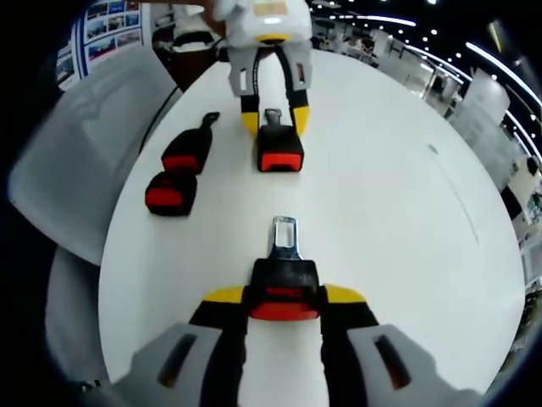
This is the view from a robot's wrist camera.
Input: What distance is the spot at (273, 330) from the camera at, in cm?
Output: 11.7 cm
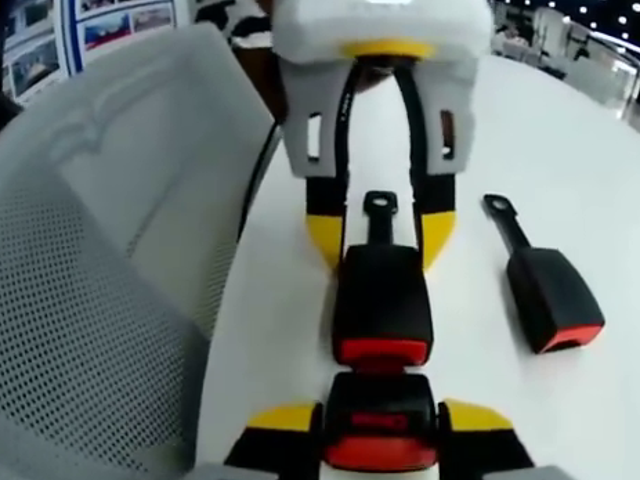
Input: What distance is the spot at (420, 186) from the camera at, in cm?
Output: 15.0 cm
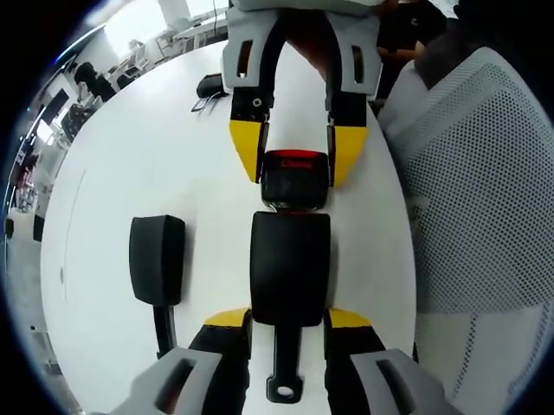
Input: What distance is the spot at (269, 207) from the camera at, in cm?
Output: 14.4 cm
